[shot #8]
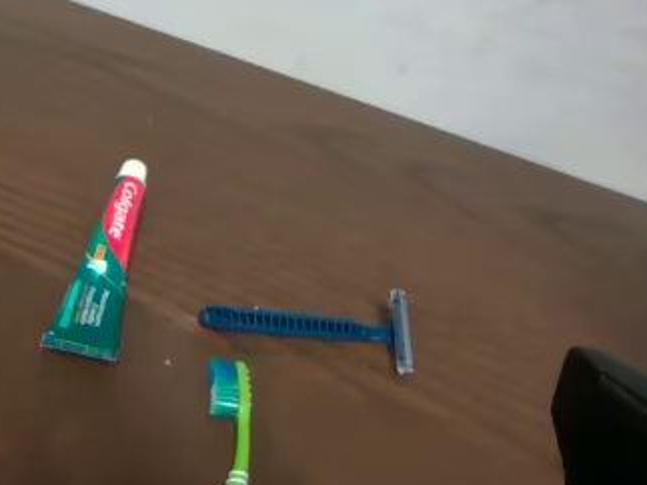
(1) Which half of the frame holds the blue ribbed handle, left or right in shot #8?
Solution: left
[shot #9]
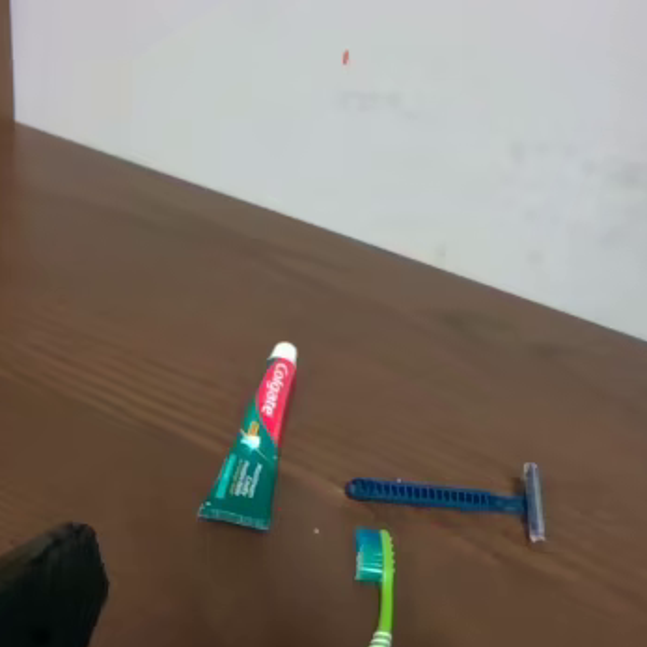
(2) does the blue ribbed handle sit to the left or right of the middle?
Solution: right
